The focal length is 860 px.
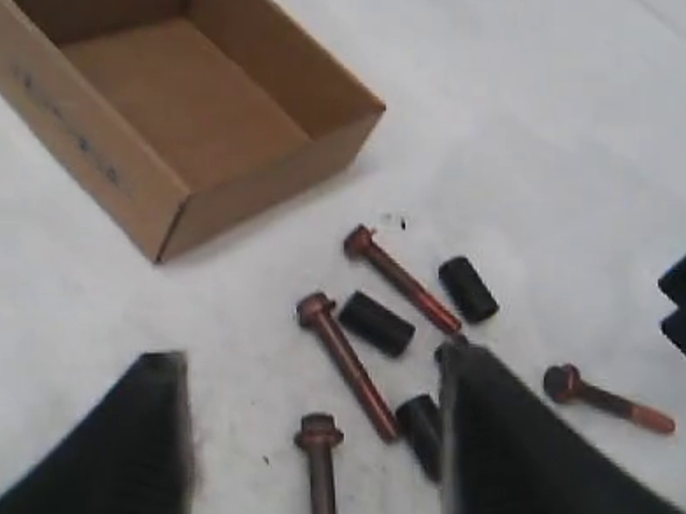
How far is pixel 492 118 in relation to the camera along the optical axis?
0.592 meters

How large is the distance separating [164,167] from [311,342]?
10.5cm

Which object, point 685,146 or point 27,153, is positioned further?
point 685,146

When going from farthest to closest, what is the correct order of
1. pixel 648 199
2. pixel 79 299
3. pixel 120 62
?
1. pixel 648 199
2. pixel 120 62
3. pixel 79 299

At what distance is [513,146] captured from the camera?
0.579 metres

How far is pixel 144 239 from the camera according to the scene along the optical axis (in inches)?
15.14

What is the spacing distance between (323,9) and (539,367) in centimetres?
29.3

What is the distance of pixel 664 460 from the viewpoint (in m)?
0.446

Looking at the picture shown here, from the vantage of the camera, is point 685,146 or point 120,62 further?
point 685,146

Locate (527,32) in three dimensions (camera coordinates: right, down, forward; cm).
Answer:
(15.0, -18.3, 70.0)

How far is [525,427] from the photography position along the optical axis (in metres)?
0.095

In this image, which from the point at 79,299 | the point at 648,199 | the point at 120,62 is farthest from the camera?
the point at 648,199

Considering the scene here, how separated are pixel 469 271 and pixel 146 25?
237mm

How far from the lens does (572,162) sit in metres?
0.596

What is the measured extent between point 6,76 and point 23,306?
12.6 cm

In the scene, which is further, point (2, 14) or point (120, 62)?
point (120, 62)

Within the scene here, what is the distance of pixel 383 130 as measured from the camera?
20.91 inches

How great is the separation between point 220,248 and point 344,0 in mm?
277

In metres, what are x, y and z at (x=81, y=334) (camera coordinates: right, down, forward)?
(-0.106, 0.031, 0.352)

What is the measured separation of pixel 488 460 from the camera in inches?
3.80

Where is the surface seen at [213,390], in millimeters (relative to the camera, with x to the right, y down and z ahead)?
(-53, 54, 361)

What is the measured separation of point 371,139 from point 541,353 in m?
0.160

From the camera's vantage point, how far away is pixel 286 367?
0.385m
